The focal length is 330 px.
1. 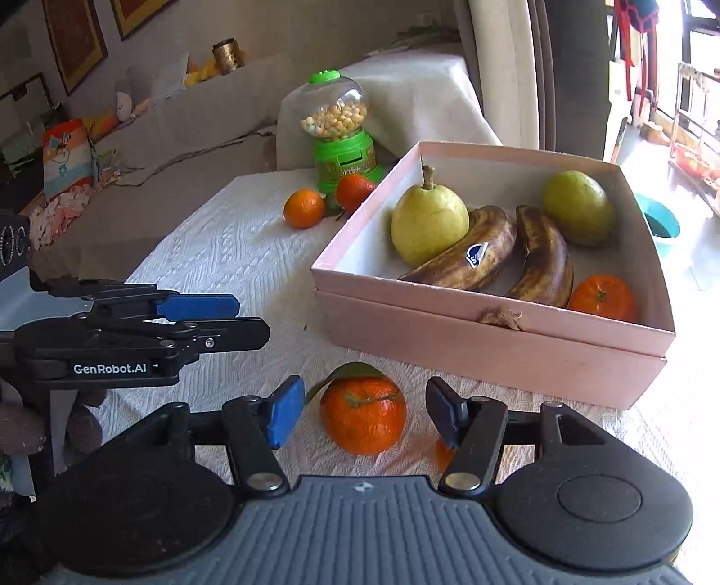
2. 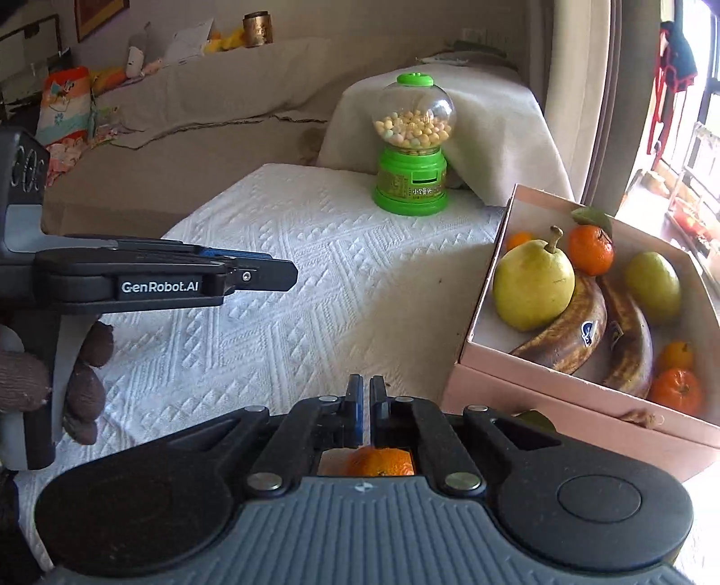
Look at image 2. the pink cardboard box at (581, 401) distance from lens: 131 millimetres
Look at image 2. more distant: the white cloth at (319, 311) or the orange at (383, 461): the white cloth
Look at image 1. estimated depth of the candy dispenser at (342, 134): 352 millimetres
